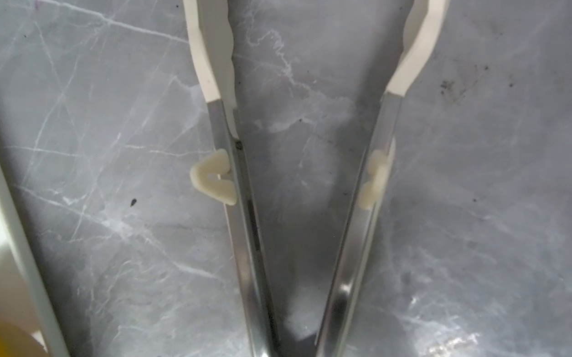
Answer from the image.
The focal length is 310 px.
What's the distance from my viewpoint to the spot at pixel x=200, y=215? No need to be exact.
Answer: 6 inches
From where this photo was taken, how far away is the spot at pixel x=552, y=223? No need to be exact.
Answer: 5 inches
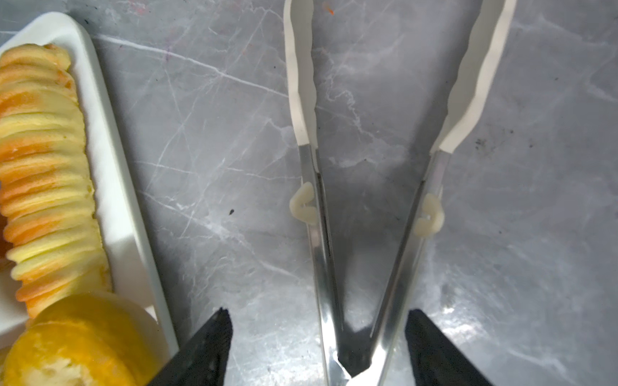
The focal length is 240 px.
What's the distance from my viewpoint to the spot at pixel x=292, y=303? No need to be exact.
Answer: 6 inches
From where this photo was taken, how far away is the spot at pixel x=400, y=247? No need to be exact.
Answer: 5 inches
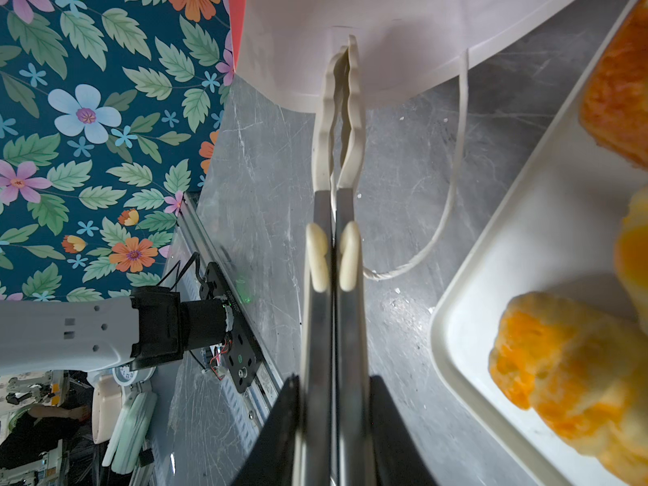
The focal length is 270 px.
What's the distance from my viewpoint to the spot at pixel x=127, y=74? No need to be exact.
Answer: 18 inches
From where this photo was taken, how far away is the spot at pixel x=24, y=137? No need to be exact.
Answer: 18 inches
